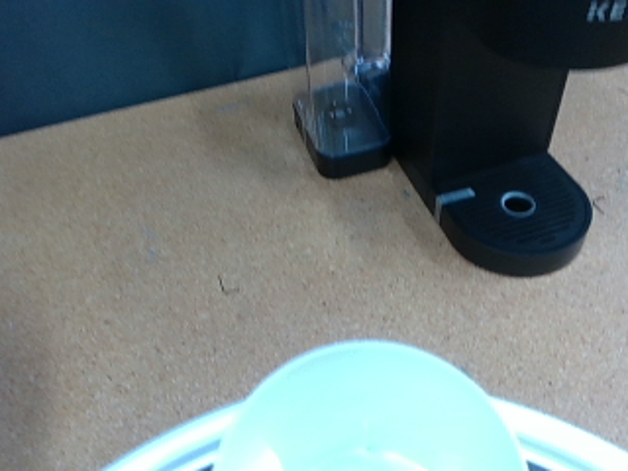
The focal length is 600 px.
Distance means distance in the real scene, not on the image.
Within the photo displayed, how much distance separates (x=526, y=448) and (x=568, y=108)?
1.679 ft

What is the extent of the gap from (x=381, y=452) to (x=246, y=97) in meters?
0.557

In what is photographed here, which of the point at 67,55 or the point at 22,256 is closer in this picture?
the point at 22,256

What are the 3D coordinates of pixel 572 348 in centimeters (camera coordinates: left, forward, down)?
(-18.3, 44.6, 8.3)

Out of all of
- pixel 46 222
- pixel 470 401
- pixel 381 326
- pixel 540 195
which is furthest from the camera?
pixel 46 222

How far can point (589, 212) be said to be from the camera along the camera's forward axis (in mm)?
497

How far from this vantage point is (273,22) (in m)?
0.696

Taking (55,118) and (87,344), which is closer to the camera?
(87,344)

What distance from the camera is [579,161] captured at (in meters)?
0.584

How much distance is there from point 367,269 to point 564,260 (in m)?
0.157

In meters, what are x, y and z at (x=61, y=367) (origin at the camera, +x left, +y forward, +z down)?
(0.199, 0.461, 0.101)

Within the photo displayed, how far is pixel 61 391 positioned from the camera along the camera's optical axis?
0.448 metres

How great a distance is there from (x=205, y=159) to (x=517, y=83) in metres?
0.312

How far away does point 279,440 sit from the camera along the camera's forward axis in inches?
6.64

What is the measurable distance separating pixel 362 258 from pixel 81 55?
386 millimetres

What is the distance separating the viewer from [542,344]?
44.9 cm

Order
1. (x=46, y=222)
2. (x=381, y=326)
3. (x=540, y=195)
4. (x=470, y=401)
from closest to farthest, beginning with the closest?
(x=470, y=401), (x=381, y=326), (x=540, y=195), (x=46, y=222)

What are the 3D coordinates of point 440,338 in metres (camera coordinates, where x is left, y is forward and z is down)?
(-0.089, 0.458, 0.079)

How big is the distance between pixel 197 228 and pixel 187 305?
0.284 ft

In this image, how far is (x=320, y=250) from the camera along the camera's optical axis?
0.525 metres

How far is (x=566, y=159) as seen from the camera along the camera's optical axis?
58.8 cm

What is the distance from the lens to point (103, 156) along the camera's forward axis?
633 millimetres

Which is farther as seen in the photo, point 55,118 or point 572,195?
point 55,118
